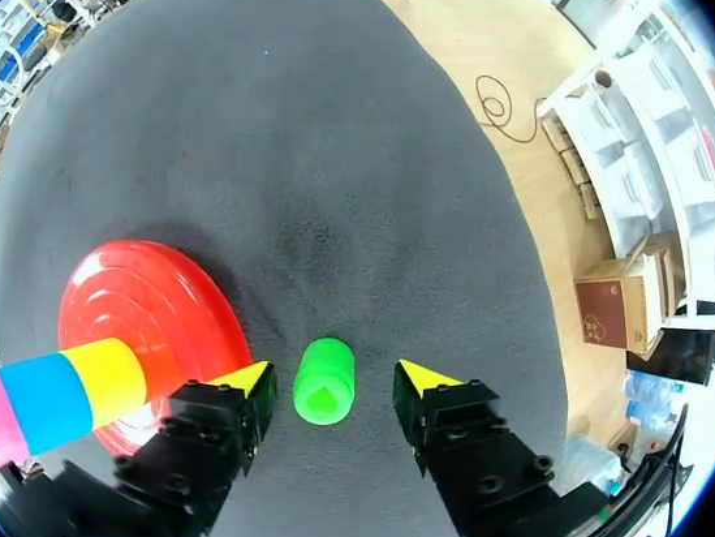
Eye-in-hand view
**If I'm looking through this camera, how far away is the green cylinder at (323, 382)? (in centimetres)**
9.7

**I'd like to know the distance between the spot at (318, 127) and the spot at (371, 398). (in centimetres)**
16.3

**I want the one farther from the camera, the spot at (371, 398) or the spot at (503, 145).**
spot at (503, 145)

**Say the depth of the spot at (410, 74). (in centimetres)**
15.6

**Can you tell how far the spot at (244, 65) is from the camera? (in centimetres)**
15.3

**how far the spot at (503, 145) from the green cylinder at (323, 382)
(in centimetres)**
123.9

